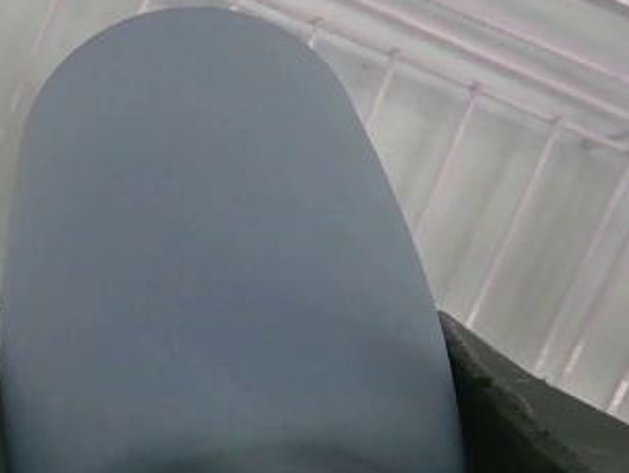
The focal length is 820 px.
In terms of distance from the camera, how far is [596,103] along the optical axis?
1.022ft

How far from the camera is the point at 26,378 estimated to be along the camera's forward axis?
101 millimetres

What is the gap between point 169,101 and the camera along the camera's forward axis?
13.2 cm

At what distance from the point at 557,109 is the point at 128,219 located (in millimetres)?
238

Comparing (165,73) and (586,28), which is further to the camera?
(586,28)

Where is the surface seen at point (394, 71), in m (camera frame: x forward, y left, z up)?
(0.308, -0.029, 0.061)

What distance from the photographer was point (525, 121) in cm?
31.4

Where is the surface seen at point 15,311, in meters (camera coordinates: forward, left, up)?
(0.110, 0.042, -0.010)

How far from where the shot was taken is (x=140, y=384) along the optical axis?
0.093 metres

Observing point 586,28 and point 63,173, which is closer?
point 63,173

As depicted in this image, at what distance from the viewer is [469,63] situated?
309 mm

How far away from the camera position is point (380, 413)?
97 millimetres

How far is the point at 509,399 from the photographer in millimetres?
103

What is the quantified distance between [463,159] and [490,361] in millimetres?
204

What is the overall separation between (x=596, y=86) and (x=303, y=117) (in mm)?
211

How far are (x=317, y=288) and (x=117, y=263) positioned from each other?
2.6cm

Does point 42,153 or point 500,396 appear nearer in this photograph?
point 500,396

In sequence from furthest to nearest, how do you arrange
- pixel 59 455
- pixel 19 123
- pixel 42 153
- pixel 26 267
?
pixel 19 123
pixel 42 153
pixel 26 267
pixel 59 455

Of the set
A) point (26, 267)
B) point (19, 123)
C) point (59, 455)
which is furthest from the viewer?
point (19, 123)

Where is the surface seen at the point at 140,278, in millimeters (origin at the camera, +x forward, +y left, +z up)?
(103, 22, -5)

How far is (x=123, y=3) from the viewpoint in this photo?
0.298 metres

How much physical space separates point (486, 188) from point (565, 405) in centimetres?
22.1

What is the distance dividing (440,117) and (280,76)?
0.177 metres
